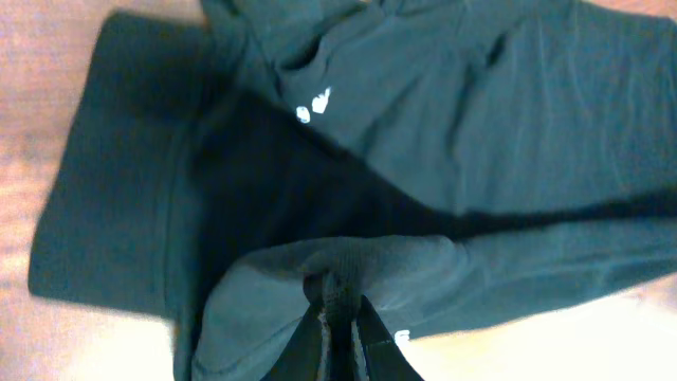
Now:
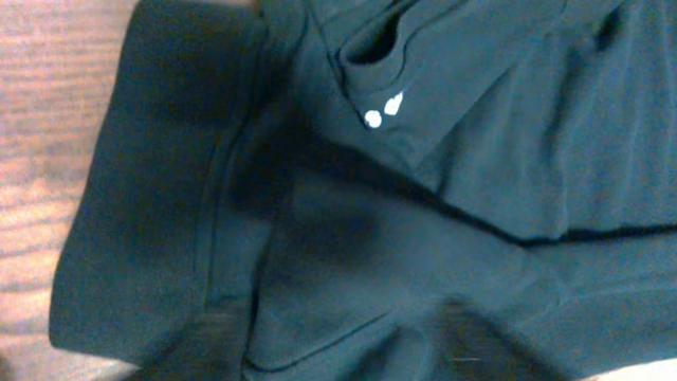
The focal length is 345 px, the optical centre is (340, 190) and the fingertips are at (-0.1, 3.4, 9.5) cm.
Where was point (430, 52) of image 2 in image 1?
[348, 62]
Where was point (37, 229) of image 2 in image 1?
[16, 200]
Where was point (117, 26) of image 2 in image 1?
[89, 35]
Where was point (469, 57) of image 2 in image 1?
[382, 68]
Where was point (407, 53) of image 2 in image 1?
[329, 62]
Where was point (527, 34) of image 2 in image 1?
[429, 52]
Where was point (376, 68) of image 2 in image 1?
[304, 73]
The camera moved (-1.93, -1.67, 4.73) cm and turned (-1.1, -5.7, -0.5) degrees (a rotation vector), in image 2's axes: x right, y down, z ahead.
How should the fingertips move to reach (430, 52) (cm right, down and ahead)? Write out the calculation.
Same point in image 1: (348, 62)
Lens distortion: small
With the camera's turn undone = (348, 62) rotated by (1.1, 5.7, 0.5) degrees = (384, 54)
Disparity in x = 384 - 430 = -46 px
Pixels from centre = 384 - 340 = 44 px
Depth = (focal length × move right - pixels from centre × move ahead) / disparity = (345 × (-1.93) - 44 × 4.73) / (-46) = (-665.85 - 208.12) / (-46) = -873.97 / (-46) = 19.0 cm
Right of the camera = (x - centre x) × depth / focal length = (430 - 340) × 19.0 / 345 = 5.0 cm
Down from the camera = (y - centre y) × depth / focal length = (52 - 190) × 19.0 / 345 = -7.6 cm
From the fingertips = (right, down, depth) - fingertips = (5.0, -7.6, 19.0) - (-0.1, 3.4, 9.5) = (5.1, -11.0, 9.5) cm
Would closing now pinch that exact spot? no
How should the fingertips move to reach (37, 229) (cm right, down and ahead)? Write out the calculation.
Same point in image 1: (16, 200)
Lens distortion: small
With the camera's turn undone = (16, 200) rotated by (1.1, 5.7, 0.5) degrees = (75, 190)
Disparity in y = 190 - 229 = -39 px
Pixels from centre = 190 - 190 = 0 px
Depth = (focal length × move down - pixels from centre × move ahead) / disparity = (345 × (-1.67) - 0 × 4.73) / (-39) = (-576.15 - 0) / (-39) = -576.15 / (-39) = 14.8 cm
Right of the camera ≈ -13.2 cm
Down from the camera ≈ 1.7 cm
From the fingertips = (right, down, depth) - fingertips = (-13.2, 1.7, 14.8) - (-0.1, 3.4, 9.5) = (-13.1, -1.7, 5.3) cm
Would closing now pinch that exact spot? no
